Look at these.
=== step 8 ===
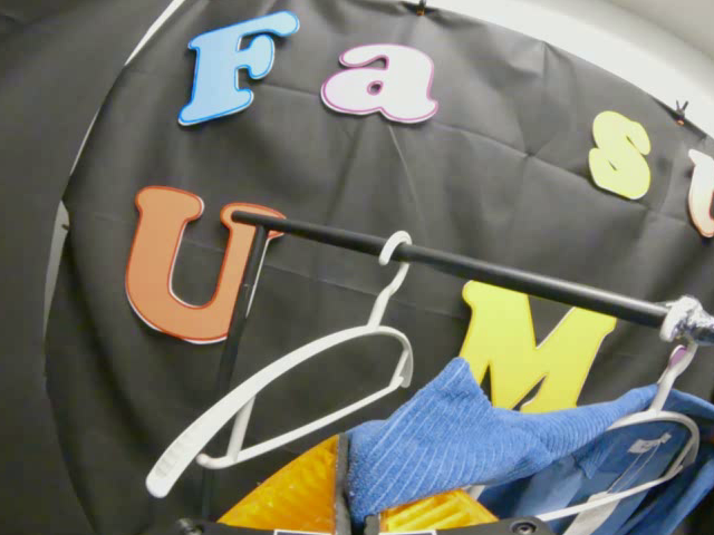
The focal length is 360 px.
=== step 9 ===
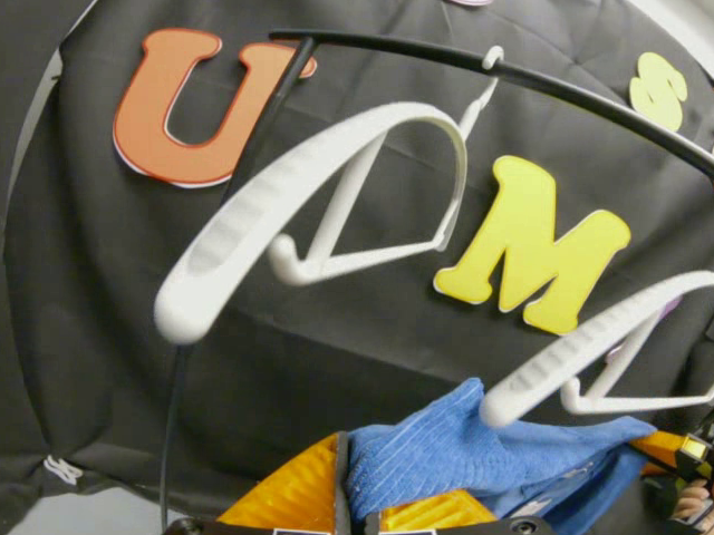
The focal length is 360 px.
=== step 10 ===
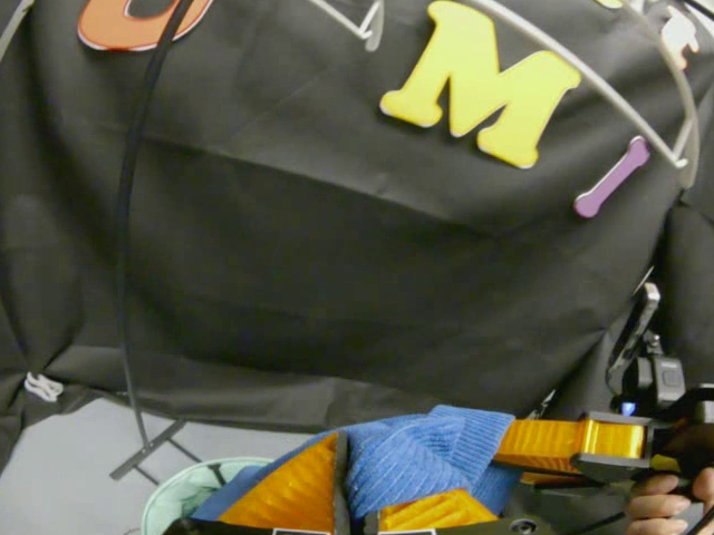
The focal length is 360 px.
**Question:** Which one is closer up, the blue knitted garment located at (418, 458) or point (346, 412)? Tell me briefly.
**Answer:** Should be the blue knitted garment located at (418, 458).

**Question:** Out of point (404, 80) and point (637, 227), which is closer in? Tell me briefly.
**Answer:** That would be point (404, 80).

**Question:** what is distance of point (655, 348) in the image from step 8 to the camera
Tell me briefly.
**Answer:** 52.1 centimetres or so.

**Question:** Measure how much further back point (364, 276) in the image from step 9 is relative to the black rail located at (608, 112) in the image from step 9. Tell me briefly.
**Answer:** Approximately 37.0 centimetres.

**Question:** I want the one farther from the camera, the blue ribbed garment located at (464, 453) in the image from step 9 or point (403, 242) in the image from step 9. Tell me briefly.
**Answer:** Point (403, 242) in the image from step 9, it's more distant.

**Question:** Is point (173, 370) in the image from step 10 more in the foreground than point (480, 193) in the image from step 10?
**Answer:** No

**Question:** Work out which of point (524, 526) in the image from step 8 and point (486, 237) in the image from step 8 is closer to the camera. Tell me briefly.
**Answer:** Point (524, 526) in the image from step 8 is nearer the lens.

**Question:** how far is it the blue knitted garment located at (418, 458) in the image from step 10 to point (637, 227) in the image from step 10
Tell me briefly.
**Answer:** About 87.5 centimetres, straight-line.

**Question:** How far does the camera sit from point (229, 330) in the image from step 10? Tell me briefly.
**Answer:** 81.8 centimetres or so.

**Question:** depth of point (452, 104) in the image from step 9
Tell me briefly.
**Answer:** The depth is 46.4 centimetres.

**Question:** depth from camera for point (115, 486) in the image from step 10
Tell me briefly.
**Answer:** Roughly 67.1 centimetres.

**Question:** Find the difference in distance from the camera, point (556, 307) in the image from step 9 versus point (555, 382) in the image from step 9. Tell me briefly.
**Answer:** Depth difference is 48.5 centimetres.

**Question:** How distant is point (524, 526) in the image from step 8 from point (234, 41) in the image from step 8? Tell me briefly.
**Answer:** ~86.9 centimetres

